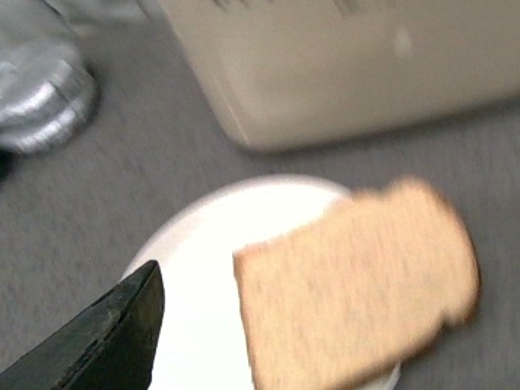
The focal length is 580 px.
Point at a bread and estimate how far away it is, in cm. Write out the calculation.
Location: (358, 288)
Endpoints: (247, 344), (468, 236)
Size in pixels = √((468 - 247)² + (344 - 236)²) = 246 px
Physical size ≈ 13.4 cm
Distance from the camera = focal length × physical size / size in pixels = 580 × 13.4 / 246 = 31.6 cm
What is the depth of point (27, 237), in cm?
43.6
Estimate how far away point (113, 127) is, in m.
0.503
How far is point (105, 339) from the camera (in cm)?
7.8
